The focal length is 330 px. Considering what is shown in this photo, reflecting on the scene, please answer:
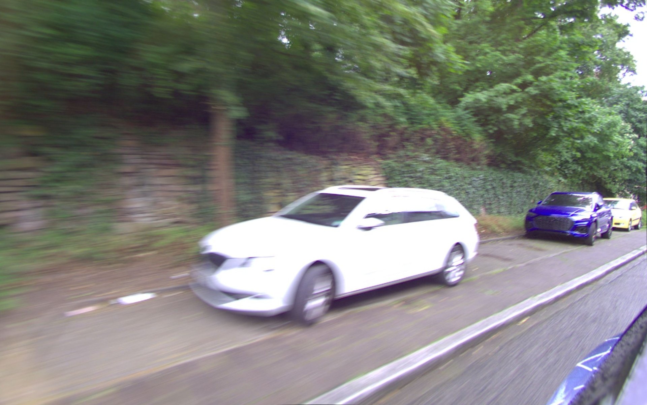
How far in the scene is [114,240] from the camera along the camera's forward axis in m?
4.78

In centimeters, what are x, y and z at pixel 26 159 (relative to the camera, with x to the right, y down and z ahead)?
(-407, -53, 466)

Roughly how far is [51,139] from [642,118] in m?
28.9

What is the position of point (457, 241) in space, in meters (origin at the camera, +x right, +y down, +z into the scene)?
(2.34, 0.69, 5.65)

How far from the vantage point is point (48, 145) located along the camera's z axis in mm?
4835

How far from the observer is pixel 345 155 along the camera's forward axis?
8.68m

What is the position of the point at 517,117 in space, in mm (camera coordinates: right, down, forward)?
(6997, -2743, 11802)

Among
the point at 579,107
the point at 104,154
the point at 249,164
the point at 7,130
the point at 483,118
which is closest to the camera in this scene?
the point at 7,130

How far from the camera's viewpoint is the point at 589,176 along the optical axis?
19.5 meters

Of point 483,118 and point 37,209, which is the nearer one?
point 37,209

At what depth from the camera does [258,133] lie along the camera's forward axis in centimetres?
698

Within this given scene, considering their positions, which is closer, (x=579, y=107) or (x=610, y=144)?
(x=579, y=107)

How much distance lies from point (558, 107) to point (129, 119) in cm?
1394

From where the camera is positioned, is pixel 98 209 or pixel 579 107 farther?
pixel 579 107

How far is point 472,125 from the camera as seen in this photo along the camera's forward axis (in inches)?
464

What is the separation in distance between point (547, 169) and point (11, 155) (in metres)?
21.8

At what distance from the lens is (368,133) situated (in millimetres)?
8883

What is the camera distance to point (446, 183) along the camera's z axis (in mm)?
11020

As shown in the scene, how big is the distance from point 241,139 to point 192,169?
1.20m

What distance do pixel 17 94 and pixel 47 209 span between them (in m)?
1.54

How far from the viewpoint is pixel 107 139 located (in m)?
5.34

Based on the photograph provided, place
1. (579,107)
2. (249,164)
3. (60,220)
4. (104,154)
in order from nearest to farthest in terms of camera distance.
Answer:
(60,220)
(104,154)
(249,164)
(579,107)

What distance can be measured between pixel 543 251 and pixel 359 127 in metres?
5.65
